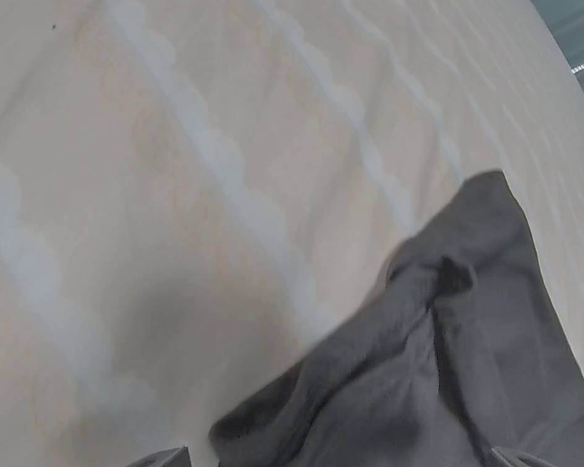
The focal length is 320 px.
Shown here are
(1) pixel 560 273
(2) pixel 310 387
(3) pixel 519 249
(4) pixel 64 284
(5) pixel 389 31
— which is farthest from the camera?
(1) pixel 560 273

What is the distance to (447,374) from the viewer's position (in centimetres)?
14.2

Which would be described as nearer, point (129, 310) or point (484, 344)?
point (129, 310)

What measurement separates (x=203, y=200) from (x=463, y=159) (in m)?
0.187

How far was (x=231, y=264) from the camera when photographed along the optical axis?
11.7 cm

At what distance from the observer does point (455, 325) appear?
5.76 inches

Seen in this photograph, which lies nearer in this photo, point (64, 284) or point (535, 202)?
point (64, 284)

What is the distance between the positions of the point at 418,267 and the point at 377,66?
0.135m

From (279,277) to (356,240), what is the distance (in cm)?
4.4

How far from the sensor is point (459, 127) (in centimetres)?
22.8

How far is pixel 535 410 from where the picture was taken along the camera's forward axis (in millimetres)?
174

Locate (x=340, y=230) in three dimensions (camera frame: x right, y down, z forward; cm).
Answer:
(2.2, -0.1, 14.6)

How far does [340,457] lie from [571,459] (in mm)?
284

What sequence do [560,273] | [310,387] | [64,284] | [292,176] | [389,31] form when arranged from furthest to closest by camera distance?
[560,273]
[389,31]
[292,176]
[310,387]
[64,284]

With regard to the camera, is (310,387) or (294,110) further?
(294,110)

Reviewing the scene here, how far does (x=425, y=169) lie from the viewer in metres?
0.189

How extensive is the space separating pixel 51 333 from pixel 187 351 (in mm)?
44

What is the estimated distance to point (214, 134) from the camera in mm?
131

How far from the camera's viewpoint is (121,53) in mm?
123

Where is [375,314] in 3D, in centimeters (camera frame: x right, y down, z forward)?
(3.6, 3.4, 13.2)

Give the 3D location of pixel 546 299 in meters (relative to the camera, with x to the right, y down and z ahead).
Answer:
(0.210, 0.047, 0.214)

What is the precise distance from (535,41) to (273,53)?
2.388ft

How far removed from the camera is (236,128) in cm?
13.6
